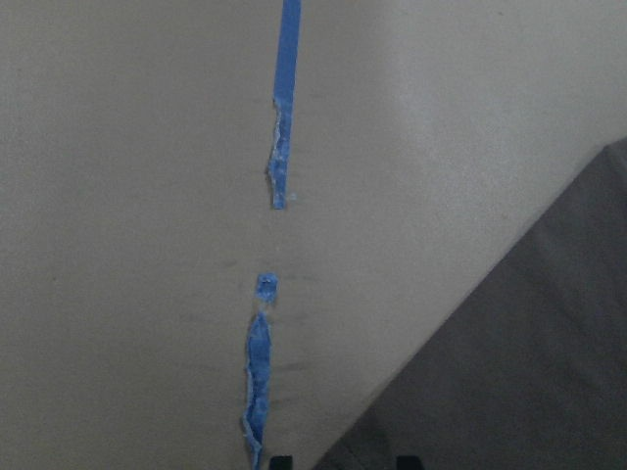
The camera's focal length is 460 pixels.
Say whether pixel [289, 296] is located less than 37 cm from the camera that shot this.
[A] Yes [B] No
[A]
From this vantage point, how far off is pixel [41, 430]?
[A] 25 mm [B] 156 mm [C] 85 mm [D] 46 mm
[B]
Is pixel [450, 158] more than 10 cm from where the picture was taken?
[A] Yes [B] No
[A]
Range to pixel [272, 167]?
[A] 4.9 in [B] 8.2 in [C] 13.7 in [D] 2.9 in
[B]
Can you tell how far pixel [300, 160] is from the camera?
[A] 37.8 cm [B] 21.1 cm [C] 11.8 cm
[B]
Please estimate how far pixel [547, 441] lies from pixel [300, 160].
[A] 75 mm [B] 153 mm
[B]
